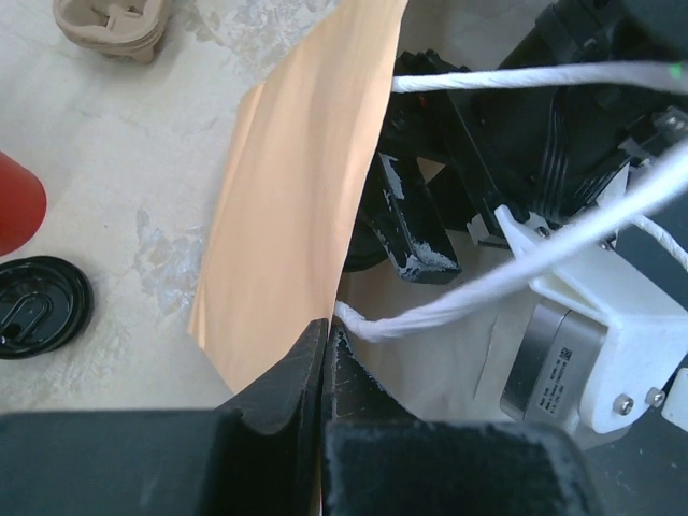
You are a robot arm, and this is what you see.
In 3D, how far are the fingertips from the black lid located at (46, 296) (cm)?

34.9cm

